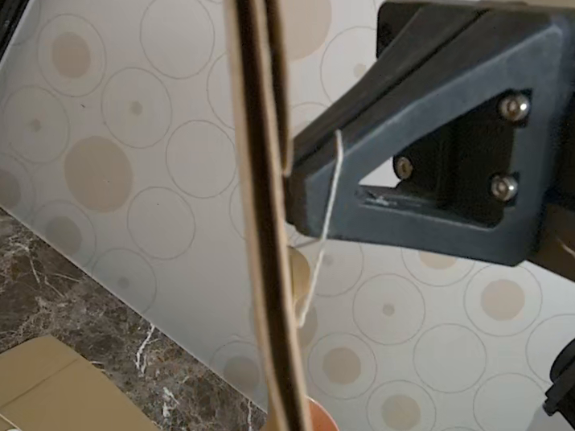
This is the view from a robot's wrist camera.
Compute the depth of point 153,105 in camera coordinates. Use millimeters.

It's 772 mm away.

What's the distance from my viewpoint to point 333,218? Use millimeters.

Approximately 129 mm.

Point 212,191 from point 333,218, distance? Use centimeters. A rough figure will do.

Roughly 67 cm in a straight line.

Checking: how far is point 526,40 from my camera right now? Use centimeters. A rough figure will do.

About 13 cm.

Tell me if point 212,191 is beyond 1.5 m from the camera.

no

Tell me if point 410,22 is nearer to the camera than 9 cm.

no

